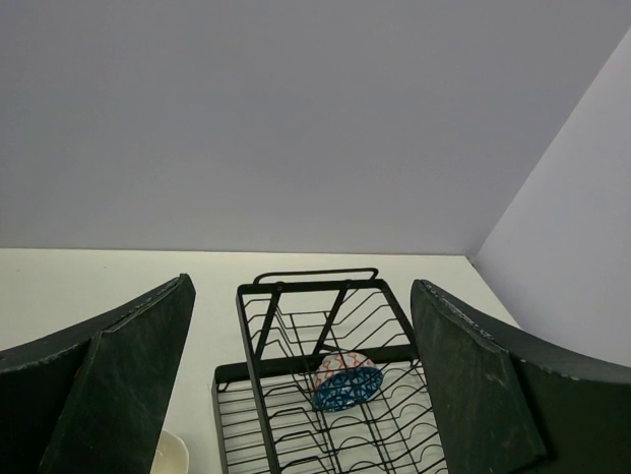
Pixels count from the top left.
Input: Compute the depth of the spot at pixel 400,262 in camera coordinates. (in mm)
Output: 1015 mm
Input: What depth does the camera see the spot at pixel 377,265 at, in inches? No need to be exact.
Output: 39 in
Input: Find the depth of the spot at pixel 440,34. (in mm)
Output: 676 mm
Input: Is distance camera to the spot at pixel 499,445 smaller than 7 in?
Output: Yes
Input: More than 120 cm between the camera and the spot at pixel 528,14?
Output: No
